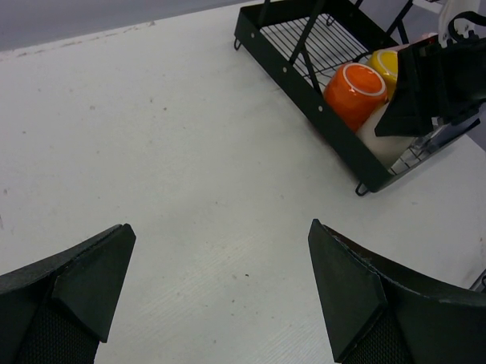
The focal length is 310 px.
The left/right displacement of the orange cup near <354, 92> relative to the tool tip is 18 centimetres to the right.
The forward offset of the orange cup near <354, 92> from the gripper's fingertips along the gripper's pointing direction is 33 centimetres.
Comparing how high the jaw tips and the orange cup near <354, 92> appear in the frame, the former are lower.
